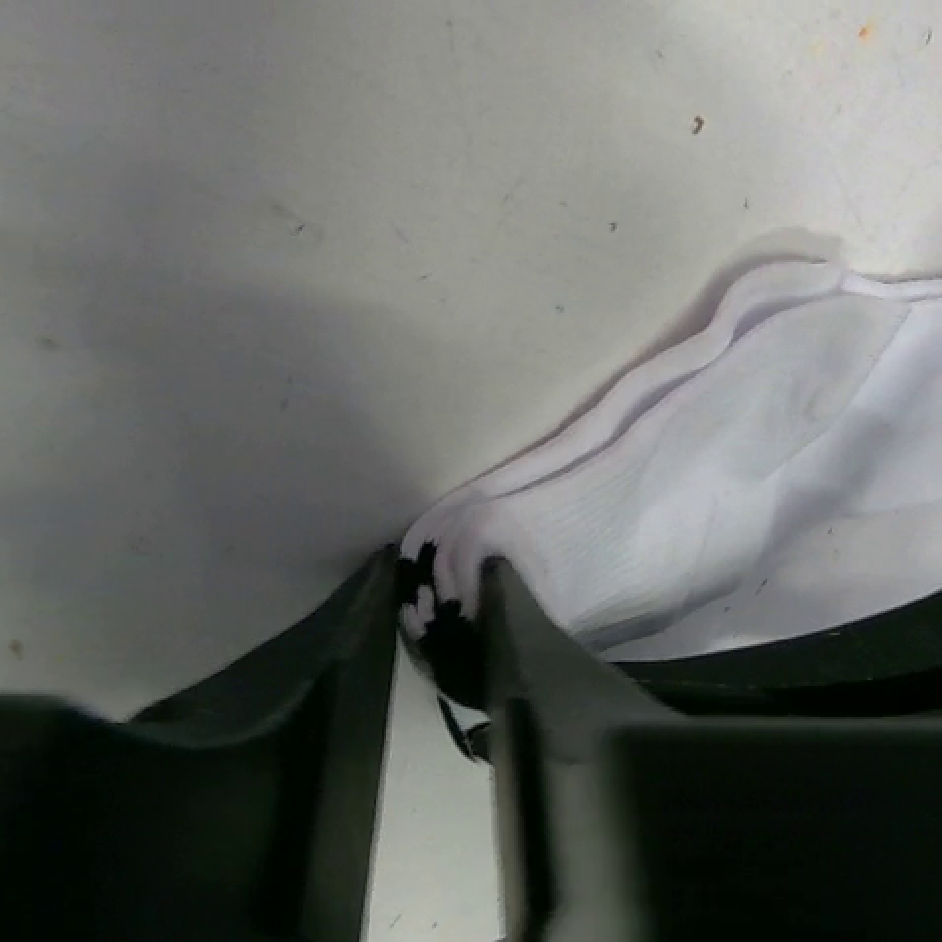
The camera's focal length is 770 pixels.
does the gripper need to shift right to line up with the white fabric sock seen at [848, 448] Yes
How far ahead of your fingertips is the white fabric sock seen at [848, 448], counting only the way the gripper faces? 7.8cm
